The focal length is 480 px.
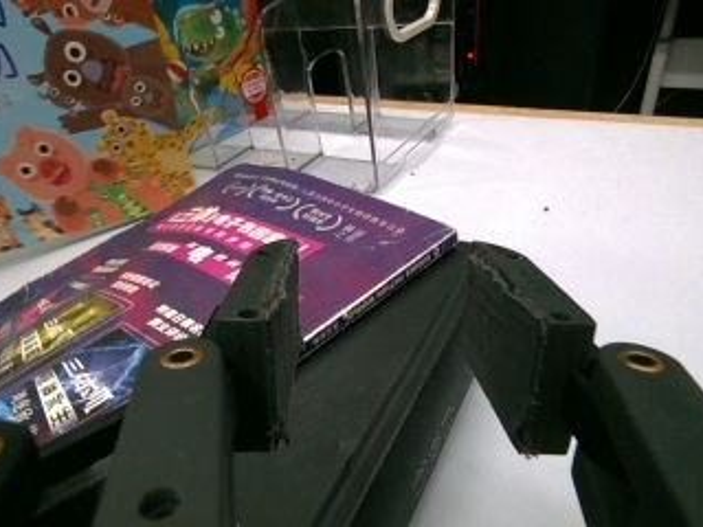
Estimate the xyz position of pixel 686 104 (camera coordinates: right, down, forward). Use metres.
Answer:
(1.170, -0.557, 1.674)

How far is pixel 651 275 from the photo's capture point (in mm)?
236

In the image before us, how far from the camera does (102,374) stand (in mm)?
165

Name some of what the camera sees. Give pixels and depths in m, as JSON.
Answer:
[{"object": "black cover", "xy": [374, 407], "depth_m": 0.148}]

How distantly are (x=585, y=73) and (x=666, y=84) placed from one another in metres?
0.30

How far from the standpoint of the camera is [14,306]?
9.92 inches

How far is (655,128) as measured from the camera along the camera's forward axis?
369mm

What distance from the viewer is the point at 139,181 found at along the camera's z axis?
0.34 m

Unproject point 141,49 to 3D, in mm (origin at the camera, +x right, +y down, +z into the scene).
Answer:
(-135, -138, 303)

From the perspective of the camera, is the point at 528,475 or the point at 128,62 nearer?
the point at 528,475

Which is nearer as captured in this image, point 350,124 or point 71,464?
point 71,464

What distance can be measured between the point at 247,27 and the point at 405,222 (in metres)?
0.35

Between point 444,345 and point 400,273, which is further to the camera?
point 400,273

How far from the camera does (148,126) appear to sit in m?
0.33

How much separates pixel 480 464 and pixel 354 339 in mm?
62

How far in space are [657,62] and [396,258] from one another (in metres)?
1.74

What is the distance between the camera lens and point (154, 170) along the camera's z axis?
0.34 metres

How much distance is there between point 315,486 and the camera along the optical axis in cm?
13.0
